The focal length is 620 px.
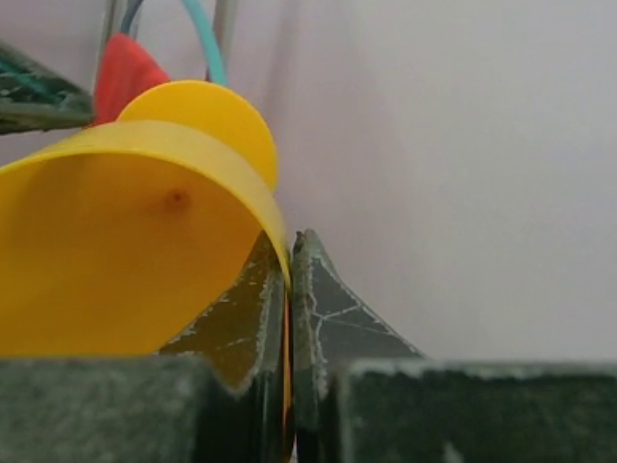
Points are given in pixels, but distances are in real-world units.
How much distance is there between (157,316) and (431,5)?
17.99 inches

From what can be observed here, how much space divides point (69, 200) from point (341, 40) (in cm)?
49.5

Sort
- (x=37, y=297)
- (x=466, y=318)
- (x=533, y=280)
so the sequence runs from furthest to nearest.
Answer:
(x=466, y=318) → (x=533, y=280) → (x=37, y=297)

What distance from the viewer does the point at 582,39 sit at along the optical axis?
470mm

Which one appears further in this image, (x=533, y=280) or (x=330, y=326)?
(x=533, y=280)

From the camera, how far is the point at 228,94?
260 mm

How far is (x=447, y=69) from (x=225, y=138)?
1.106 ft

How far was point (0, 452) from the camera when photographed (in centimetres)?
3.2

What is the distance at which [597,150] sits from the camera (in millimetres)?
483

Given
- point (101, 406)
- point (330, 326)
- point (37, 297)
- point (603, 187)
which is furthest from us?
point (603, 187)

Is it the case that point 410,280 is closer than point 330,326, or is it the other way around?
point 330,326

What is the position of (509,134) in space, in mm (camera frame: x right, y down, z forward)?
(169, -81, 520)

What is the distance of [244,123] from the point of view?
262mm

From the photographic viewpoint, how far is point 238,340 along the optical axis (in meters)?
0.08

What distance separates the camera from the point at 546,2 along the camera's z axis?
1.573 feet

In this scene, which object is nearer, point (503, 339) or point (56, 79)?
point (56, 79)

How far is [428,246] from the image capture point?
0.59 meters

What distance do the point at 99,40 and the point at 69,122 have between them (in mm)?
685

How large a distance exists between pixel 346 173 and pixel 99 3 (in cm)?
39.3

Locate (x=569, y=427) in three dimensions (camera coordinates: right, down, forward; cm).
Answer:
(1.4, 1.0, 3.3)

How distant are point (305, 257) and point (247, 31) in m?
0.60

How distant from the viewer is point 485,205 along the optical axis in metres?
0.55

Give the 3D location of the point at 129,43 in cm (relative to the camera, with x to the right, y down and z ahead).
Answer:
(-17.8, -18.7, 60.2)
